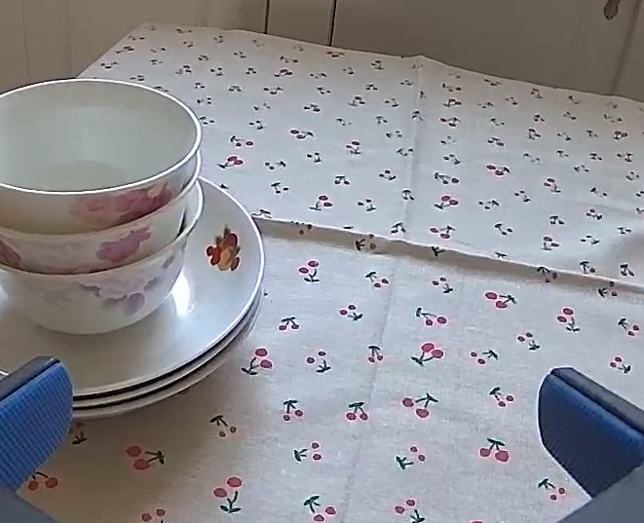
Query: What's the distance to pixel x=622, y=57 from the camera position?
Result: 84.5 cm
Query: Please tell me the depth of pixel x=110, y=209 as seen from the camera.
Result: 27.0 cm
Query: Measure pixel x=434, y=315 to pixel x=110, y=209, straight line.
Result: 19.3 cm
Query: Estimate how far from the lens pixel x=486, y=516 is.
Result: 29.1 cm
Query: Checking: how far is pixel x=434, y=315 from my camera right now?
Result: 39.2 cm
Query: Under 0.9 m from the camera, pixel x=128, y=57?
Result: yes
